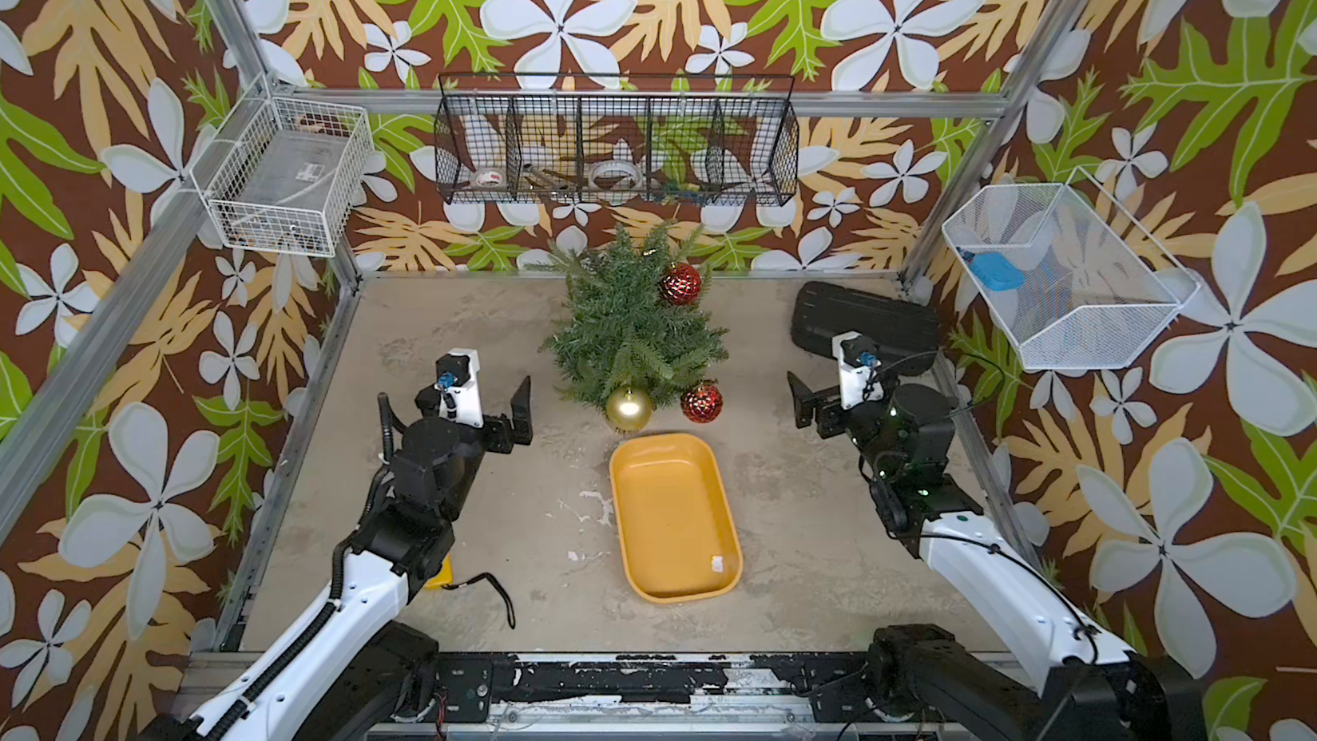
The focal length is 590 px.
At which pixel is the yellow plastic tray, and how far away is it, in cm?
(680, 544), 85.8 cm
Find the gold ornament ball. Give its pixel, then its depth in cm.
(628, 408), 73.0 cm
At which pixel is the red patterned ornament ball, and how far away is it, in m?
(680, 283), 0.735 m
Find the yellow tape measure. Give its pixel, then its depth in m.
(509, 612), 0.816 m
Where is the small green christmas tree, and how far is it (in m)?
(614, 326), 0.782 m
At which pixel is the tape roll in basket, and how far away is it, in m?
(626, 172), 0.995 m
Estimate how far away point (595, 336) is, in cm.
76.1
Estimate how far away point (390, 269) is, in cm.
126.8
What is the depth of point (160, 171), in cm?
71.9
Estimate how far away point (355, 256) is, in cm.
123.7
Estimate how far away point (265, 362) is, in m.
0.965
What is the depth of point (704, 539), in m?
0.881
